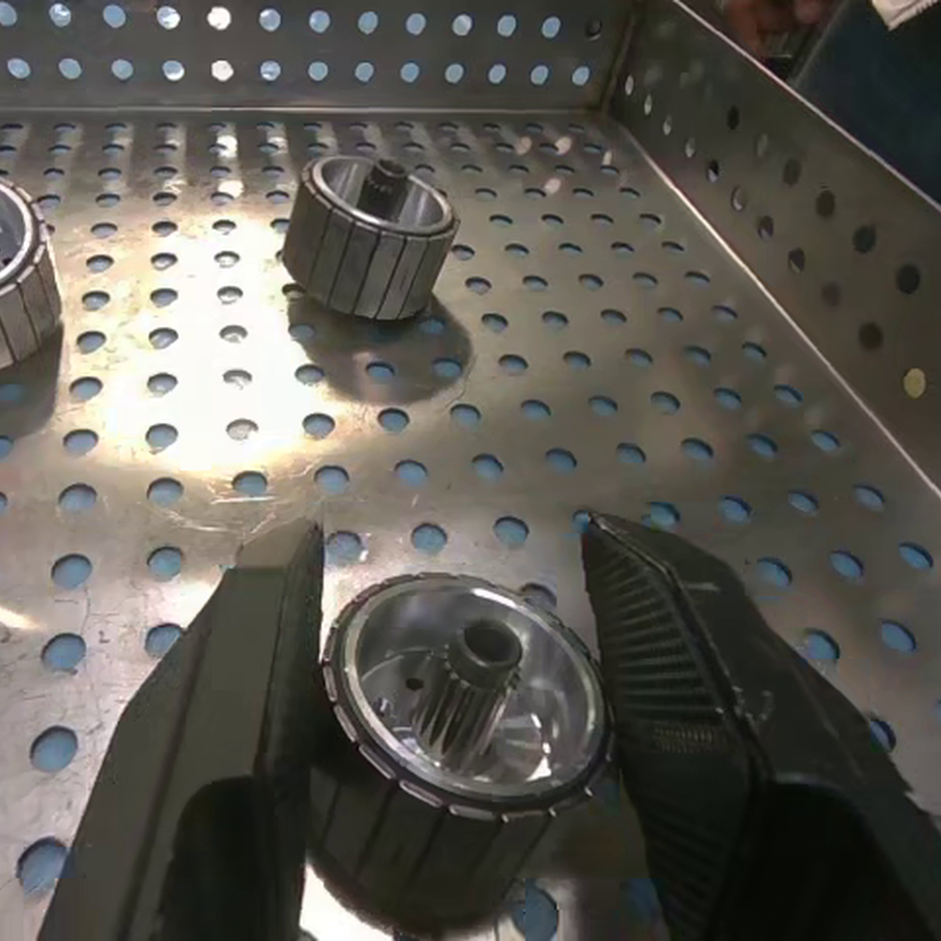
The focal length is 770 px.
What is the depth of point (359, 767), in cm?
8.5
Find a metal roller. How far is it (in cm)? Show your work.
Position in the image: (371, 234)
Opposite edges: (292, 217), (446, 257)
Size in pixels = √((446 − 292)² + (257 − 217)²) = 159 px
Real size ≈ 3.4 cm
Distance from the camera = focal length × real size ÷ size in pixels = 770 × 3.4 ÷ 159 = 16.5 cm
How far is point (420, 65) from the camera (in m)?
0.245
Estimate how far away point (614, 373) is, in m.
0.172
